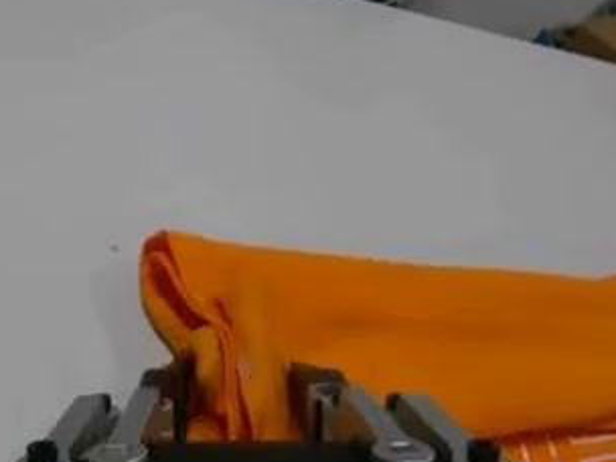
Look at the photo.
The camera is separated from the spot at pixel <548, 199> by 46.2 cm.
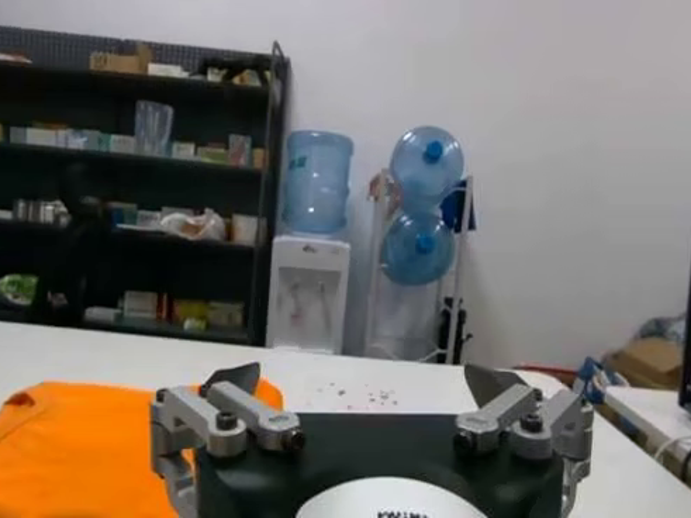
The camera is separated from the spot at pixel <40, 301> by 137.6 cm.
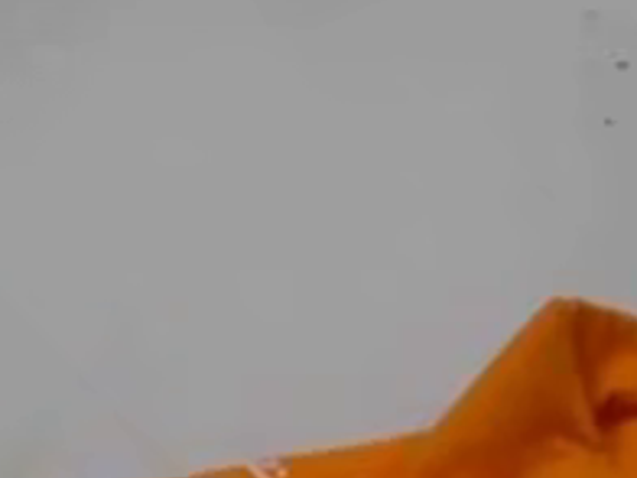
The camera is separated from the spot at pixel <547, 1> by 56.1 cm.
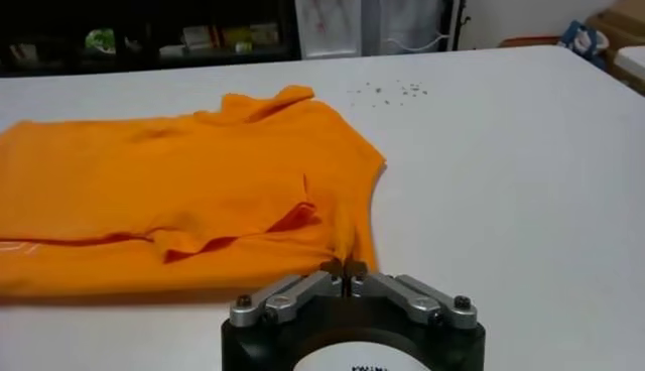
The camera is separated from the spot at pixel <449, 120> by 42.8 cm.
